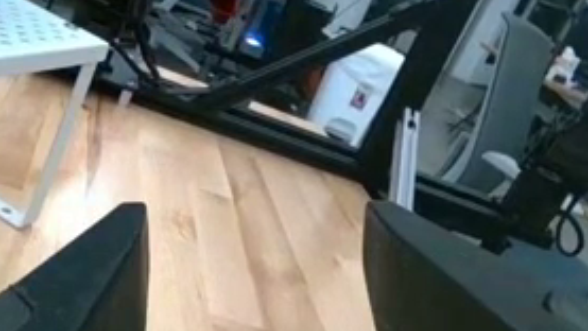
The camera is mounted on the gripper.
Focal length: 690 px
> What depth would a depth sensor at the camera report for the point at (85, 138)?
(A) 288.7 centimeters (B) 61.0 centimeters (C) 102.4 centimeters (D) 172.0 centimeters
B
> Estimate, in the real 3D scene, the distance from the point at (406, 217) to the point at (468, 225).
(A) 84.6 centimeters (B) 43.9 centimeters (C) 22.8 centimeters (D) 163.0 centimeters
A
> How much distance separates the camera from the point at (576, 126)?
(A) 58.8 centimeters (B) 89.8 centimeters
B
